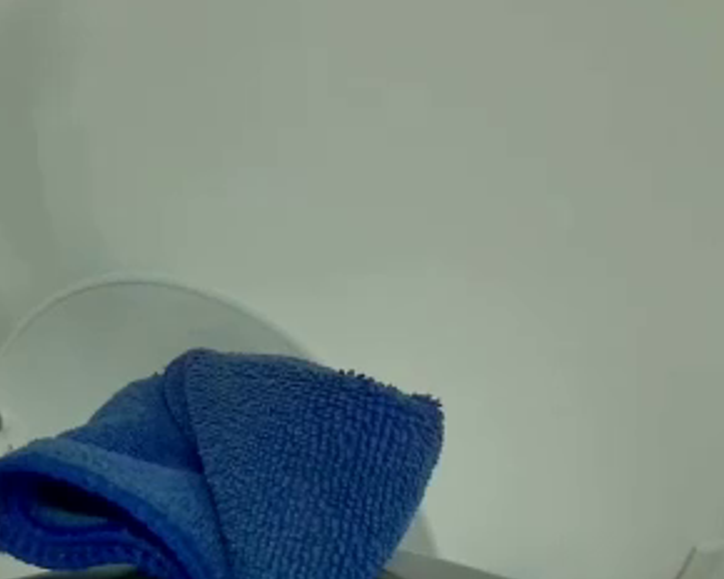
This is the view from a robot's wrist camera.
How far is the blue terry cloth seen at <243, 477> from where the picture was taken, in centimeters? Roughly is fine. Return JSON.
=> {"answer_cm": 6}
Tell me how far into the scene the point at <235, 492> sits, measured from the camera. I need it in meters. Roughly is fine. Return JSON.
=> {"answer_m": 0.06}
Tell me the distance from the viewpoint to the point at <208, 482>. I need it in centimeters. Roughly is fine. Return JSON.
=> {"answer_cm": 6}
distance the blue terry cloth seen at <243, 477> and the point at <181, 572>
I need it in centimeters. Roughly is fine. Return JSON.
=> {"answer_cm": 2}
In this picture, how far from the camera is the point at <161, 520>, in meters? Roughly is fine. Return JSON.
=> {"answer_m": 0.05}
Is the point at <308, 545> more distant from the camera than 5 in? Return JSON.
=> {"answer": false}
